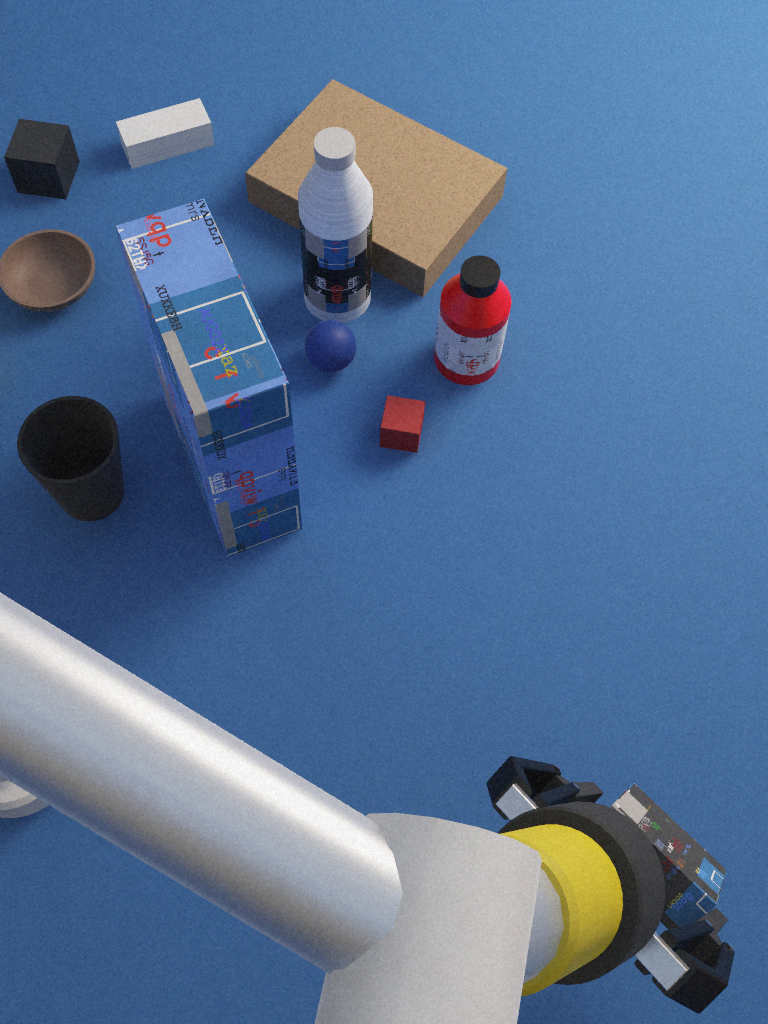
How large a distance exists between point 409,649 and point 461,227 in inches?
14.65

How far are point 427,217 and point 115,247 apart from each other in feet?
0.901

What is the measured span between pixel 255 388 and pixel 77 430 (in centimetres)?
23.1

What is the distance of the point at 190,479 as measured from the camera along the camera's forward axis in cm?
92.0

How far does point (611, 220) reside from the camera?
41.12 inches

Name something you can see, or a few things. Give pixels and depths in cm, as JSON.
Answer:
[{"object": "block", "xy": [165, 133], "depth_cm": 103.9}, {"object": "box", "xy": [216, 373], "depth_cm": 71.3}]

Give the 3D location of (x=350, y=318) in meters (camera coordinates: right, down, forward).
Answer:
(-0.028, -0.165, 0.986)

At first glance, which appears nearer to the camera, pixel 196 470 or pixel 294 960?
pixel 294 960

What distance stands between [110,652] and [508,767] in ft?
1.192

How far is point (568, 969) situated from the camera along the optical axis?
0.460m

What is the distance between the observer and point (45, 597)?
874mm

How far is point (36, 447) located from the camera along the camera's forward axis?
860 mm

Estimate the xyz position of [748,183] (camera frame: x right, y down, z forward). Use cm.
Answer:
(33.5, -30.2, 106.7)

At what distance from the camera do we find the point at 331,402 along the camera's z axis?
954 millimetres

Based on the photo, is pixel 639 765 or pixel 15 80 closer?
pixel 639 765

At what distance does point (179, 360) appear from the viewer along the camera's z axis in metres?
0.717

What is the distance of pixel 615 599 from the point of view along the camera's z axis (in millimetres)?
885

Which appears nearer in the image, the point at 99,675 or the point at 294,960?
the point at 99,675
